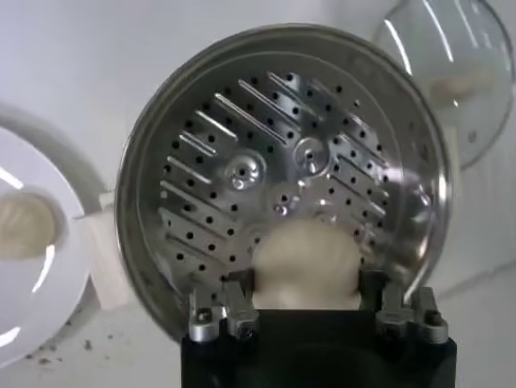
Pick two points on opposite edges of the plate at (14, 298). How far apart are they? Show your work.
Physical size ~ 27.4 cm
Edge pixels: (19, 137), (19, 357)
Size in pixels = 357 - 137 = 220 px
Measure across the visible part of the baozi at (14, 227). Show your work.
Physical size ~ 7.5 cm
Edge pixels: (14, 193), (14, 258)
Size in pixels = 258 - 193 = 65 px
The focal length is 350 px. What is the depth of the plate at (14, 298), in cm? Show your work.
Depth = focal length * physical size / size in pixels = 350 * 27.4 / 220 = 43.6 cm
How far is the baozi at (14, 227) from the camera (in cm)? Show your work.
Depth = focal length * physical size / size in pixels = 350 * 7.5 / 65 = 40.4 cm
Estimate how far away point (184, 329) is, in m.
0.286
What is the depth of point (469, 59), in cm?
55.8
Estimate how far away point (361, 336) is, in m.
0.148
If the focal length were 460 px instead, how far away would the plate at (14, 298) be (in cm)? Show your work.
Depth = focal length * physical size / size in pixels = 460 * 27.4 / 220 = 57.3 cm
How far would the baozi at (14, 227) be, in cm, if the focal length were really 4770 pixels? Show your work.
Depth = focal length * physical size / size in pixels = 4770 * 7.5 / 65 = 550.4 cm
